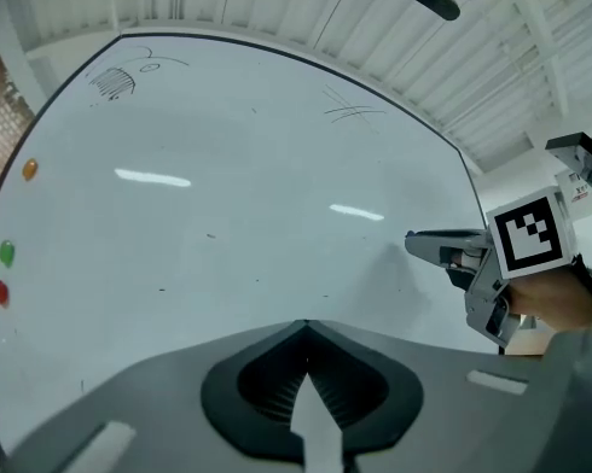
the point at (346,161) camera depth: 11.9in
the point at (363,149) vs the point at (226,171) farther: the point at (363,149)
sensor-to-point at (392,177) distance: 13.3in
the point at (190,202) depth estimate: 7.7in
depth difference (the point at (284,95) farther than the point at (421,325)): 1.9in
